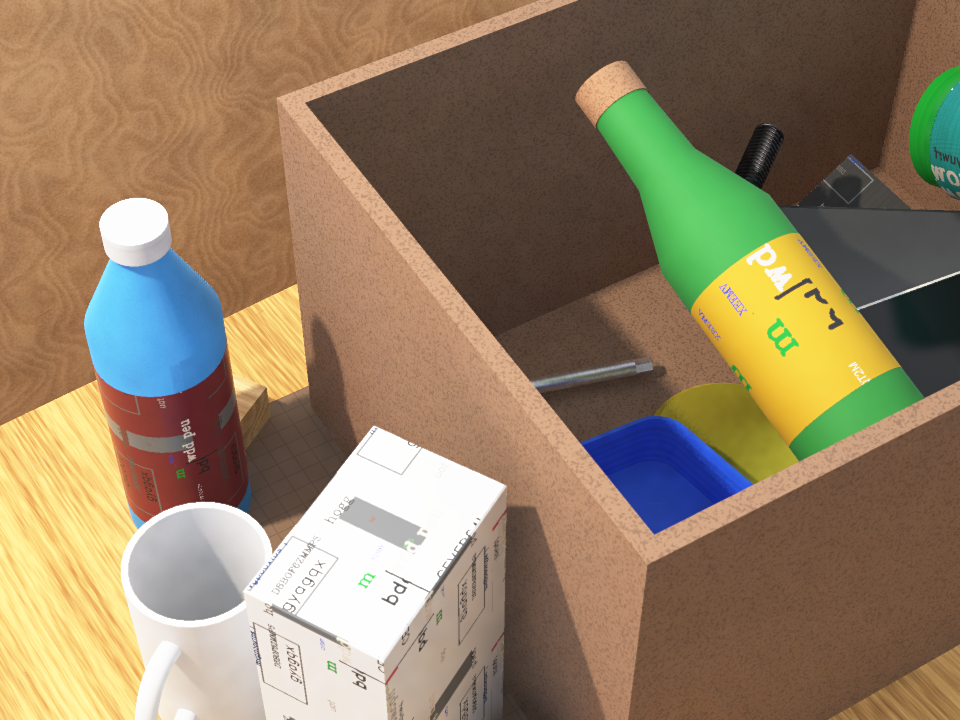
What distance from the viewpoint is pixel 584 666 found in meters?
0.742

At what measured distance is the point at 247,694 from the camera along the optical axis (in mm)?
811

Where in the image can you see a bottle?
[749, 278]

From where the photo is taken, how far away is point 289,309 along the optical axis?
102.2 cm

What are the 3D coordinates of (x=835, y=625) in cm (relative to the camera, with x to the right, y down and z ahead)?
(15.5, 11.6, 77.0)

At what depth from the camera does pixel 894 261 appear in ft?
2.938

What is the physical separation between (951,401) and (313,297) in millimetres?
334

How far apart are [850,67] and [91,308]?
1.514ft

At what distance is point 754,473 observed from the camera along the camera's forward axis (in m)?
0.894

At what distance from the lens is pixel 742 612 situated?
0.709 m

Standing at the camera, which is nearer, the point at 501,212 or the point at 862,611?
the point at 862,611

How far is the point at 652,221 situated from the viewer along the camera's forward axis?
2.625 feet

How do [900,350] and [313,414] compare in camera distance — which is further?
[313,414]

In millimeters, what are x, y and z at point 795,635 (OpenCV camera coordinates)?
(135, 118, 754)

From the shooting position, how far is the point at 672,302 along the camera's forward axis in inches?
40.18

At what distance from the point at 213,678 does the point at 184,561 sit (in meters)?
0.063

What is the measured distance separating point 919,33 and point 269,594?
550mm

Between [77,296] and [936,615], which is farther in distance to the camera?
[77,296]
